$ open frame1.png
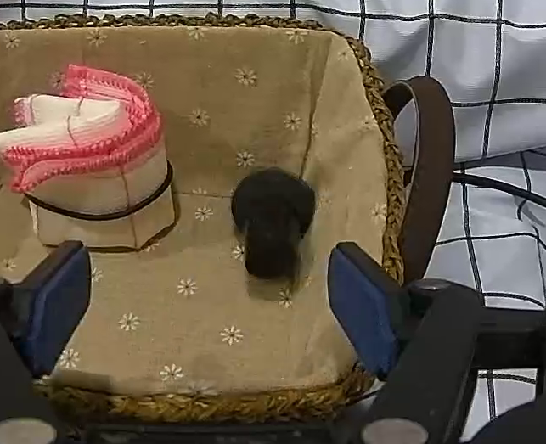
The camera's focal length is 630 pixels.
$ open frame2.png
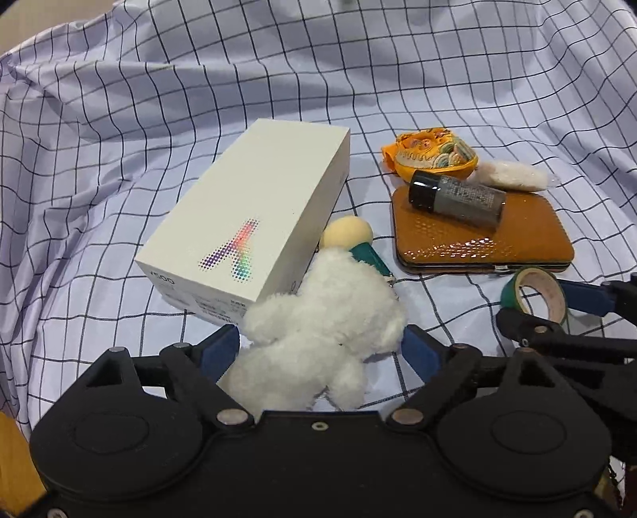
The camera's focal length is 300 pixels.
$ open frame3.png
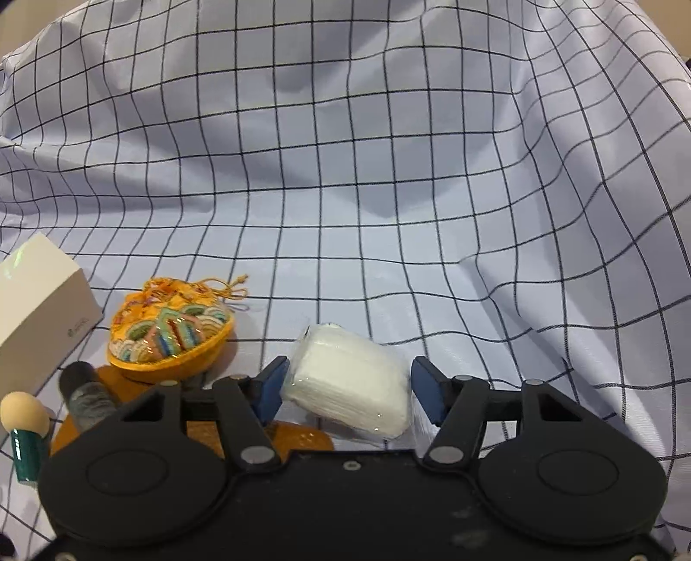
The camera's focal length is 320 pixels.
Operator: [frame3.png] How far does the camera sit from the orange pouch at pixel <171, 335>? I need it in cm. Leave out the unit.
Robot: 14.1
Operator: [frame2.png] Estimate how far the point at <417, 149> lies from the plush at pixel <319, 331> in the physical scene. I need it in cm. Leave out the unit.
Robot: 17.3
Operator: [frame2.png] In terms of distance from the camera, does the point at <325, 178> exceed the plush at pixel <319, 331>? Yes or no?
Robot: Yes.
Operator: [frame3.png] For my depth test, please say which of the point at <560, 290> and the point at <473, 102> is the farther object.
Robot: point at <473, 102>
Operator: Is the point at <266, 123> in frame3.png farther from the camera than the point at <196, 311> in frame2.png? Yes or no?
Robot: Yes.
